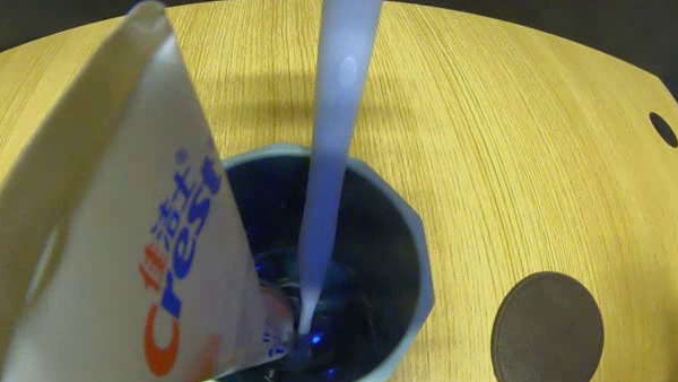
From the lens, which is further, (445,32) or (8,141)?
(445,32)

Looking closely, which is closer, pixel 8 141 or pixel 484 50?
pixel 8 141

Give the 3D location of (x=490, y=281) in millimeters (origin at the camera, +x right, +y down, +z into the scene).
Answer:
(116, 73, 244)

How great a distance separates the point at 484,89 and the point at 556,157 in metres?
0.105

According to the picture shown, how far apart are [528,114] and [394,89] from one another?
14.5 cm

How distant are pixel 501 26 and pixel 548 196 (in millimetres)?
279

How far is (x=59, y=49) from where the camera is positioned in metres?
0.316

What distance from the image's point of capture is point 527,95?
34.2cm

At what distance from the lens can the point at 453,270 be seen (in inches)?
9.66

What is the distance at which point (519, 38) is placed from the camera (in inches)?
15.46

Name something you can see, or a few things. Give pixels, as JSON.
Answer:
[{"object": "pale blue cup", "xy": [409, 326]}, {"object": "white toothpaste tube", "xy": [98, 280]}, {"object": "dark round coaster", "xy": [547, 339]}, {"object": "wooden desktop", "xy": [19, 122]}, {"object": "light blue toothbrush", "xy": [341, 88]}]

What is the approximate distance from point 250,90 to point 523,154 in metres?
0.255

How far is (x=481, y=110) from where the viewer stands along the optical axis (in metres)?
0.321

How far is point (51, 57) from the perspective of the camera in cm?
31.0

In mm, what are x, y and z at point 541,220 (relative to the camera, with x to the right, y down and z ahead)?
(178, 23, 276)

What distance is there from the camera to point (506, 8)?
0.370 m

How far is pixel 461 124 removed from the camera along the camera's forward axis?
309 millimetres
